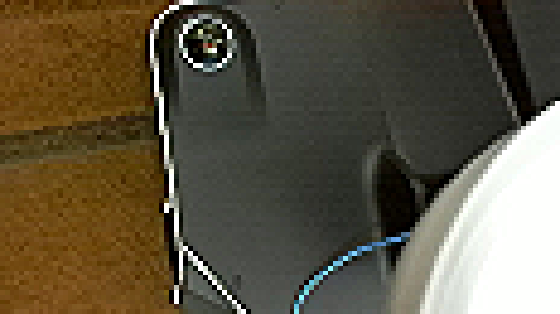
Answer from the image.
what is distance of the spot at pixel column 7, row 297 to the camera
=> 0.658 m
how far away is the dark grey plate seen at column 321, row 152 from the camera in this shot
=> 0.443 m
Depth of the spot at pixel column 190, row 161 from the viewer?
=> 0.421 m
The brown wood-plank floor seen at column 21, row 166 — depth?
=> 0.675 m
Can you tell how far the spot at pixel column 258, row 185 is from the camera?
=> 0.425 m
Distance from the dark grey plate seen at column 321, row 152 to the brown wood-plank floor seen at column 21, row 166?
=> 0.485 m
Q: distance between the spot at pixel column 518, row 50 and the spot at pixel column 190, row 161?
=> 0.408 m
What's the depth of the spot at pixel column 518, row 50 in this frame?
=> 0.514 m
